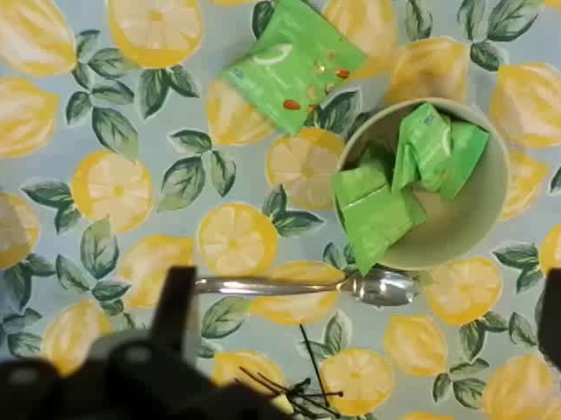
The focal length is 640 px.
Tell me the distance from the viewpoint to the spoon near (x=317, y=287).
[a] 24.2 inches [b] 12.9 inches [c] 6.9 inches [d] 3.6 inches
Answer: [a]
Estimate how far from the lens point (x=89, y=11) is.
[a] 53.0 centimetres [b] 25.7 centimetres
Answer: [a]
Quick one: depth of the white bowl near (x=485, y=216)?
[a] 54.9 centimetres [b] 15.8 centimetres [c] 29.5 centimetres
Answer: [a]
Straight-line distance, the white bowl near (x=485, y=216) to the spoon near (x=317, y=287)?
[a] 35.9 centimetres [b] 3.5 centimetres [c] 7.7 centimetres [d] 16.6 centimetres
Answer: [d]
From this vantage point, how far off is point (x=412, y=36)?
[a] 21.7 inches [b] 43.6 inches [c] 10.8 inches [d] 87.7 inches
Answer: [a]
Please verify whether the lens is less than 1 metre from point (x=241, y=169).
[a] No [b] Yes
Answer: [b]
